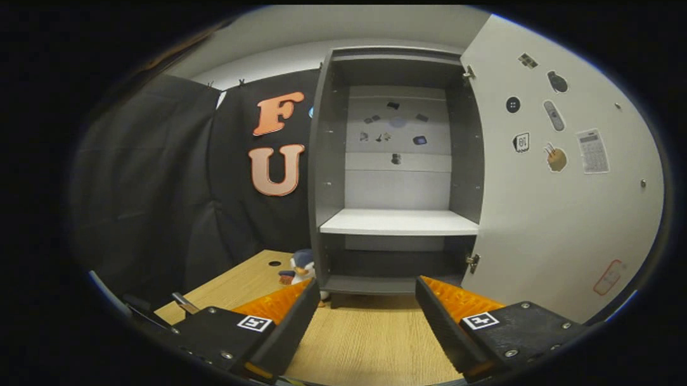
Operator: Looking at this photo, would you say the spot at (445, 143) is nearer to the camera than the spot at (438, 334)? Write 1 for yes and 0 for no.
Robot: 0
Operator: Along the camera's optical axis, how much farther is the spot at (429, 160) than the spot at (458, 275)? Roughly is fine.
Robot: 20 centimeters
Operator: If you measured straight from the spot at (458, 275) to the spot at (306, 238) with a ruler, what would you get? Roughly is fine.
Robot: 69 centimeters
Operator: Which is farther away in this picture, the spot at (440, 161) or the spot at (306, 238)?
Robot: the spot at (306, 238)
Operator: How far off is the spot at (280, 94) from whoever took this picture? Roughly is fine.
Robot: 89 centimeters
